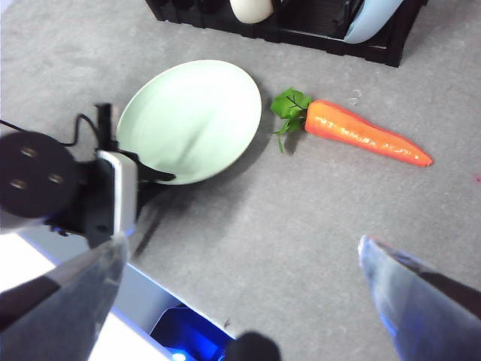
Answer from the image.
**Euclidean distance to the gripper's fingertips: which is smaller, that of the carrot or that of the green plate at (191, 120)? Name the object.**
carrot

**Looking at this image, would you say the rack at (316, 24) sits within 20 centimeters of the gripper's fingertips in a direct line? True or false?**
False

